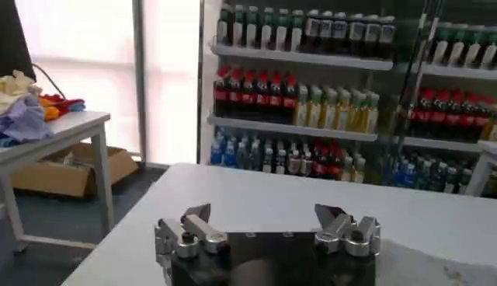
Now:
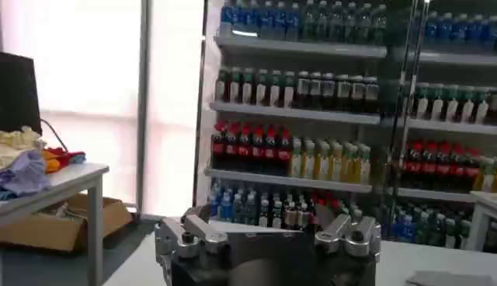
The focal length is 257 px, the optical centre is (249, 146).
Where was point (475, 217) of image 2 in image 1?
[478, 166]
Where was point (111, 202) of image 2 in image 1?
[116, 151]
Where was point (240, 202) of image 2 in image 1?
[244, 150]
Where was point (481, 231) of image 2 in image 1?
[483, 179]
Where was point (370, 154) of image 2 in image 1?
[378, 102]
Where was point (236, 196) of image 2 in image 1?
[240, 144]
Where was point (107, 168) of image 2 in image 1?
[108, 116]
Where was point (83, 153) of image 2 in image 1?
[82, 100]
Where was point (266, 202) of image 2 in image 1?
[270, 150]
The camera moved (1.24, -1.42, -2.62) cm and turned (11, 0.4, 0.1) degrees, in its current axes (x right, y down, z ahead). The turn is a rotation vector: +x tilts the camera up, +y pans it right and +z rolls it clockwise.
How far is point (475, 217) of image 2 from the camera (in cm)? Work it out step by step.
Same point in image 1: (478, 166)
Lens distortion: small
With the camera's turn undone = (478, 166) rotated by (-11, -0.4, -0.1) degrees = (483, 216)
Disparity in x = 483 − 475 = 8 px, too small to triangulate
Depth by eye ≈ 115.6 cm
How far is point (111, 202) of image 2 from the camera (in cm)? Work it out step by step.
Same point in image 1: (116, 151)
Lens distortion: small
With the camera's turn undone = (116, 151) rotated by (-11, -0.4, -0.1) degrees = (111, 202)
Disparity in x = 111 − 111 = 0 px, too small to triangulate
Depth by eye ≈ 202.0 cm
